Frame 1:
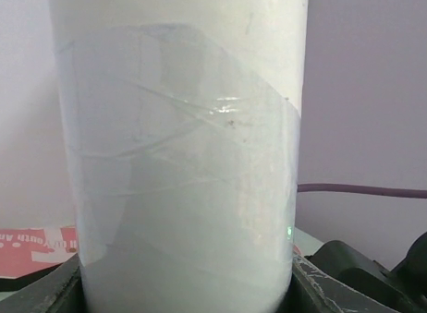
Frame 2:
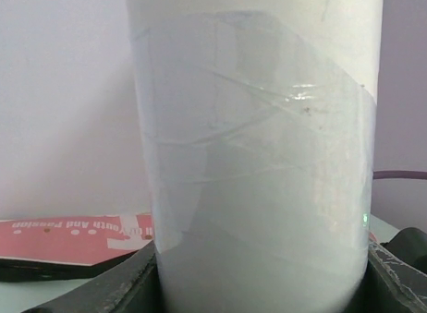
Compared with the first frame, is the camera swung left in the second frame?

yes

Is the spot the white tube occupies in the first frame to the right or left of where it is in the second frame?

left

